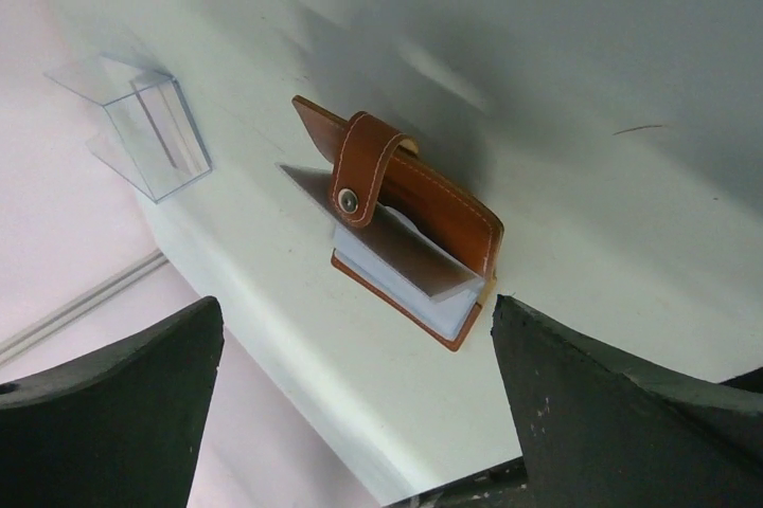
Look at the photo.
Along the gripper's axis, how far is the card holder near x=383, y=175 ahead of the jaws? Report lengths in centimeters. Leave out the unit.
4.1
